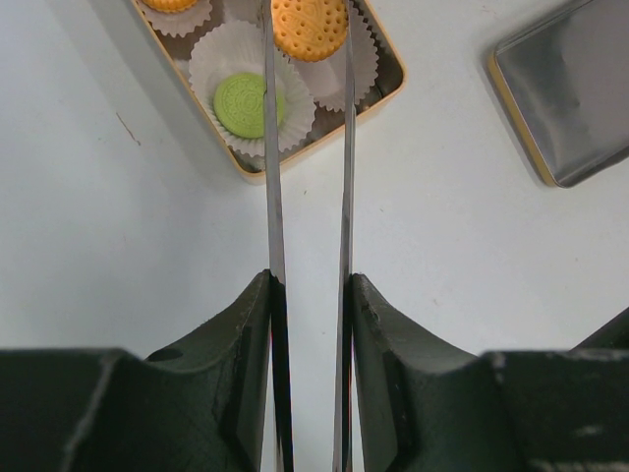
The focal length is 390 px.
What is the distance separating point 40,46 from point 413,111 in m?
0.249

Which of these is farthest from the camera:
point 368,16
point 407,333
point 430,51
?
point 430,51

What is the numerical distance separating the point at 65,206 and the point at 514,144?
1.041 feet

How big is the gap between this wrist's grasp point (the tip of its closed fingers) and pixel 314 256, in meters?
0.119

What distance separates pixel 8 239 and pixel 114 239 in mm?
65

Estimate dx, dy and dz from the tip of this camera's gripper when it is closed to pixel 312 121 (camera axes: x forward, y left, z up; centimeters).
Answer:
(8.9, 0.2, 9.1)

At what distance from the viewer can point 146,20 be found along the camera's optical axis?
22.7 cm

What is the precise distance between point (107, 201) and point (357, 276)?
0.192 m

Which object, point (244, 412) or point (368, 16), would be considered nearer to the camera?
point (244, 412)

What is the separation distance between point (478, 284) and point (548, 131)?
127mm

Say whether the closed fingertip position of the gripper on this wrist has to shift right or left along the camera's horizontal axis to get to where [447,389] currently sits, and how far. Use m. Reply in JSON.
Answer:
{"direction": "right", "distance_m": 0.017}

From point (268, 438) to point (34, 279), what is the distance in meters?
0.187

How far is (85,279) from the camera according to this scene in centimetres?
25.0

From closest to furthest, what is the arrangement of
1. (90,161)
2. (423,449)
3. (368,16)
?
(423,449) < (368,16) < (90,161)

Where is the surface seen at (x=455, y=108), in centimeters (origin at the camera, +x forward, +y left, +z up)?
(27.8, -10.0, 9.5)

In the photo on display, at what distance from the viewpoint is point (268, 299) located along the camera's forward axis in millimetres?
130

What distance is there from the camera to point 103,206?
25.0 centimetres

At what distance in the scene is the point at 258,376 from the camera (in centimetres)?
10.9

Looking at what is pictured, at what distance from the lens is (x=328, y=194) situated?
0.881 feet

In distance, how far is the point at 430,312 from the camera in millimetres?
281

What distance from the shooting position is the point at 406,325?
94 mm

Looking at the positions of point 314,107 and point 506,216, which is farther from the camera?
point 506,216

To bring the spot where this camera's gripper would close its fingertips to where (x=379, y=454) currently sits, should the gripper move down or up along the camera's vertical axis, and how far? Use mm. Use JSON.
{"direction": "down", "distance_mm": 32}

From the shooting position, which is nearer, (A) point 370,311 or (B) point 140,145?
(A) point 370,311

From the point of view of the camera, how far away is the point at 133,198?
25.2 centimetres

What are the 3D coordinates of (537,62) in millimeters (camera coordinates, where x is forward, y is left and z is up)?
(284, -164, 132)

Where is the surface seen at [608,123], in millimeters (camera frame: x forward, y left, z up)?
(293, -224, 89)
